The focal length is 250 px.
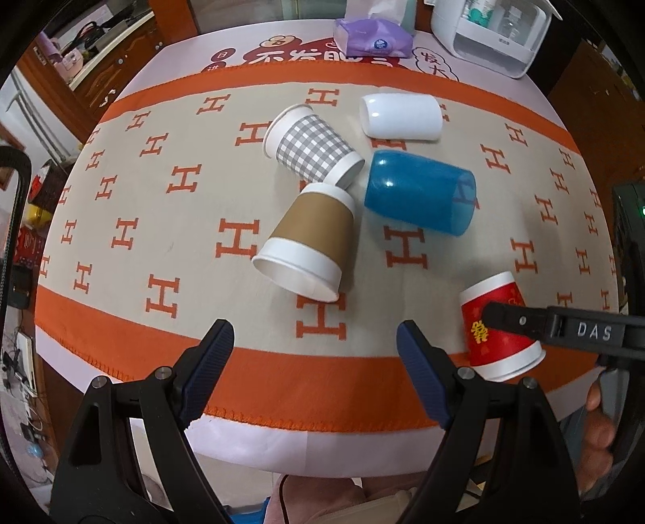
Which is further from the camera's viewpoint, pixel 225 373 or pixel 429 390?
pixel 225 373

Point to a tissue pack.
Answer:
(371, 36)

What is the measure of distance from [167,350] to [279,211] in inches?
7.69

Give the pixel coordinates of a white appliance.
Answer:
(491, 32)

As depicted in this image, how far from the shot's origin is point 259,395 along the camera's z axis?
0.203 meters

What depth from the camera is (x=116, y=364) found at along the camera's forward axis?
0.208 m

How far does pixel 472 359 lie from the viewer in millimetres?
166

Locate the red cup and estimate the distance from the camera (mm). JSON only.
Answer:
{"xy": [498, 334], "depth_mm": 144}

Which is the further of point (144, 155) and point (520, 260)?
point (144, 155)

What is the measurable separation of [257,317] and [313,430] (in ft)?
0.407

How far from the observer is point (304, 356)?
0.704 feet

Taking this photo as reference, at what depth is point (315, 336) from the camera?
0.220 m

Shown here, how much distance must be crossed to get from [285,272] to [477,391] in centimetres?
17.5

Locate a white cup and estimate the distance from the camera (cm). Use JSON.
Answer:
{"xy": [400, 117], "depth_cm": 24.4}

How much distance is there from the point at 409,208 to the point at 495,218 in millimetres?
141

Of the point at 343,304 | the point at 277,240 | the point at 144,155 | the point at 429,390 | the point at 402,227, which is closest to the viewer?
the point at 429,390

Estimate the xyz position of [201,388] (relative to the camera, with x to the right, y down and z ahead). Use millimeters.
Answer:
(-44, 52, 77)

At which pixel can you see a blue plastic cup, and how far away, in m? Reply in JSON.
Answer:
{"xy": [419, 191], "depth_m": 0.205}

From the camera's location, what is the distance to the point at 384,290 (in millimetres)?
230

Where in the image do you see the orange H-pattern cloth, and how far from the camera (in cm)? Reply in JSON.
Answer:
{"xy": [161, 225], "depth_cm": 25.9}

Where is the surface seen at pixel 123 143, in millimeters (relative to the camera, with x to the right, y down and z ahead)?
(-351, -200, 315)

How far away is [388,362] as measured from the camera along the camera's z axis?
210mm

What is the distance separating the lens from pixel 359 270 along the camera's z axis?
0.237 metres
